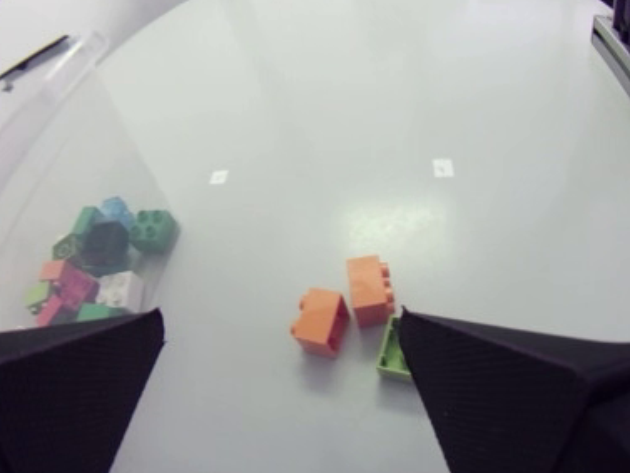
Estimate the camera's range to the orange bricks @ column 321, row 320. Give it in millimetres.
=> roughly 203 millimetres
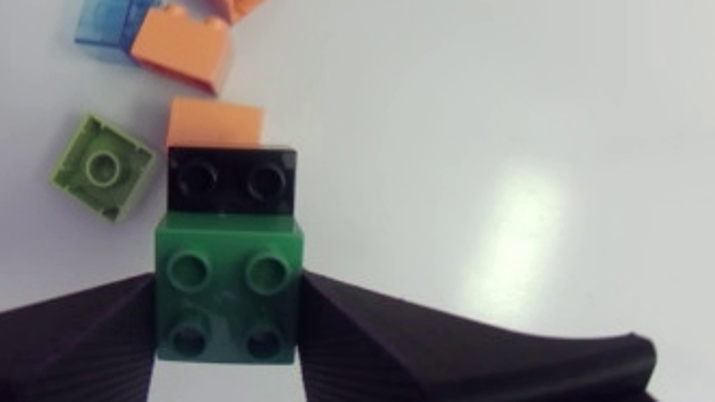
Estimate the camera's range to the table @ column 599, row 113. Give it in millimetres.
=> roughly 222 millimetres
